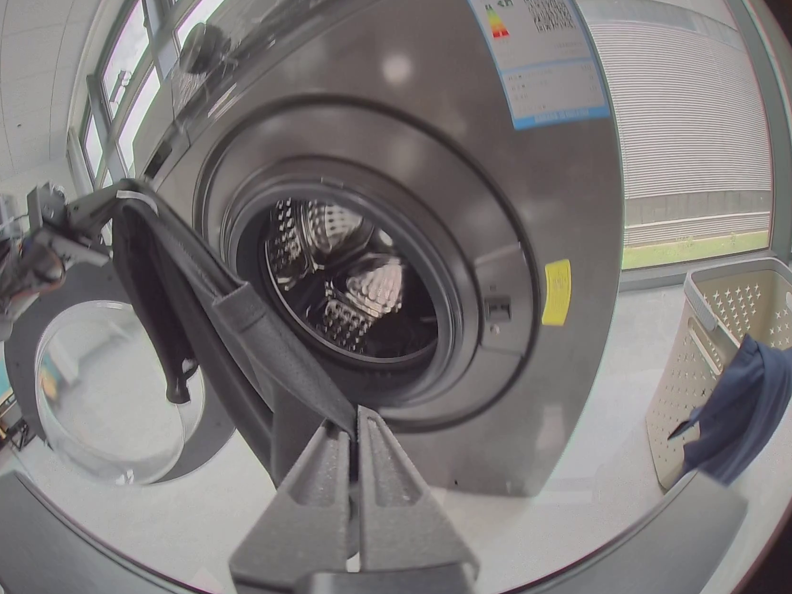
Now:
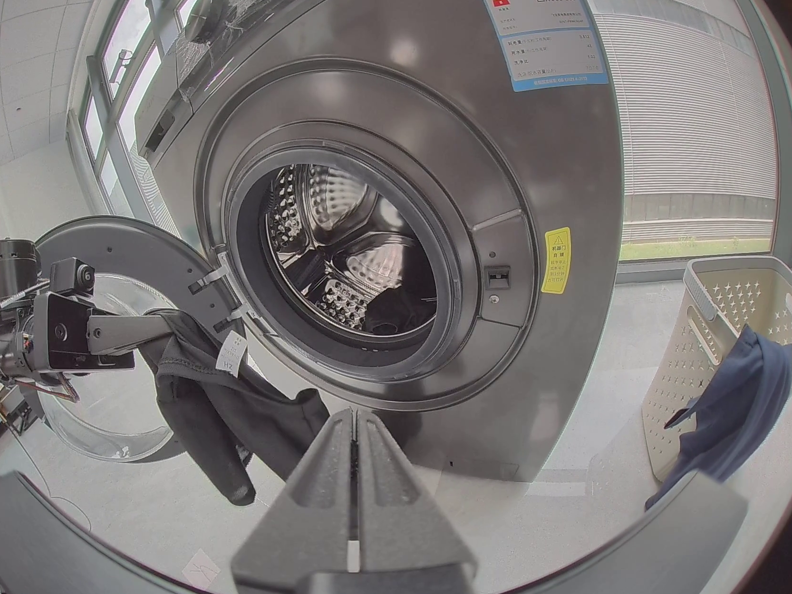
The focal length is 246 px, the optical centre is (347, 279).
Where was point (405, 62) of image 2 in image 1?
[402, 99]
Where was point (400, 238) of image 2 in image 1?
[399, 260]
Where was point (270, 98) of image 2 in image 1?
[267, 131]
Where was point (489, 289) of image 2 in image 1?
[490, 320]
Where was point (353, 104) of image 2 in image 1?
[351, 140]
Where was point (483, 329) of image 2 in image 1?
[485, 358]
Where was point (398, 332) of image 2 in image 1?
[400, 355]
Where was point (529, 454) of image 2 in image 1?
[534, 471]
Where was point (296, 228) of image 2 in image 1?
[295, 251]
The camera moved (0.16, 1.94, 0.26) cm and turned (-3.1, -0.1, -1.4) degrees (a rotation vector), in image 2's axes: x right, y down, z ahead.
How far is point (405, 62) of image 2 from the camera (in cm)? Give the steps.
In image 1: (402, 99)
Lens distortion: too large to triangulate
Depth by eye ≈ 13.3 cm
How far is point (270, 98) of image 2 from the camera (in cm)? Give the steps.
In image 1: (267, 131)
Lens distortion: too large to triangulate
Depth by eye ≈ 19.6 cm
